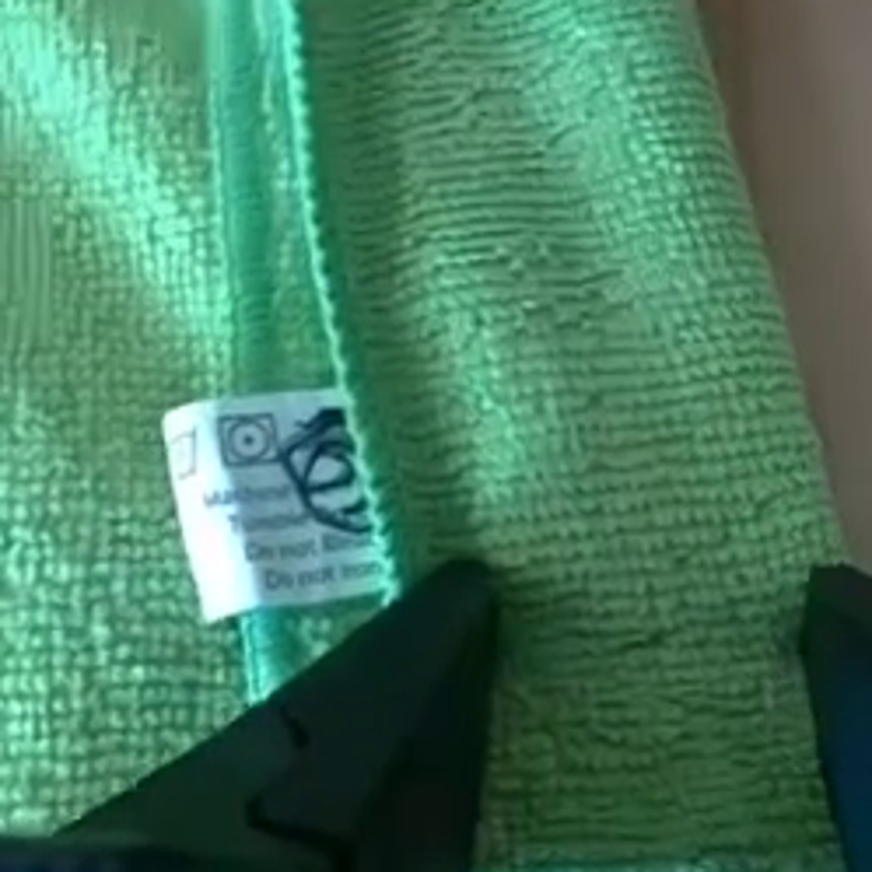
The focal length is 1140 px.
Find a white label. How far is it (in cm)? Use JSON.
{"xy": [278, 506], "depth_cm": 10.9}
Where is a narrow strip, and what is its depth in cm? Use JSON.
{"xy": [541, 341], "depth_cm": 11.3}
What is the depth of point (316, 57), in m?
0.125
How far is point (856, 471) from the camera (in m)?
0.120
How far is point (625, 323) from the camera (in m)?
0.113
